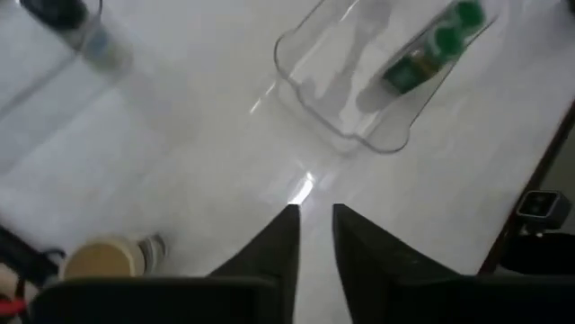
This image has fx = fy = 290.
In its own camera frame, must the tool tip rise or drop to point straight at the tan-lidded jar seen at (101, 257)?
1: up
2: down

2

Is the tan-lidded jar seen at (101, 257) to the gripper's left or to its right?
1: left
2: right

1

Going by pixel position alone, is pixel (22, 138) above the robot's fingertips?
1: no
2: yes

2

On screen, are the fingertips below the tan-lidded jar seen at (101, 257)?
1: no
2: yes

1

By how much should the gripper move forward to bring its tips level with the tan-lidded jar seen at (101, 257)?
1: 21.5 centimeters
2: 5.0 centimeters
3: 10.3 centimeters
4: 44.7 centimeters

3

